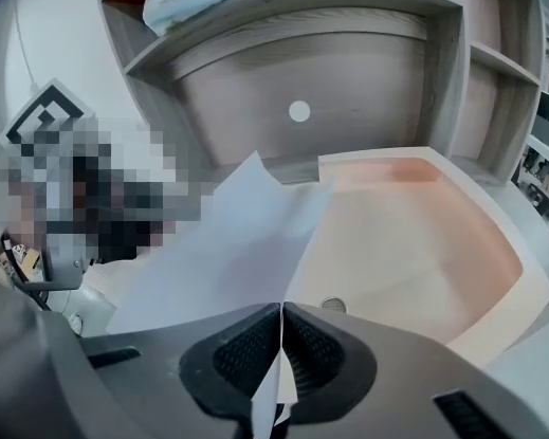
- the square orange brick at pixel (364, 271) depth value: not in view
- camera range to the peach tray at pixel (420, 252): 15.8cm
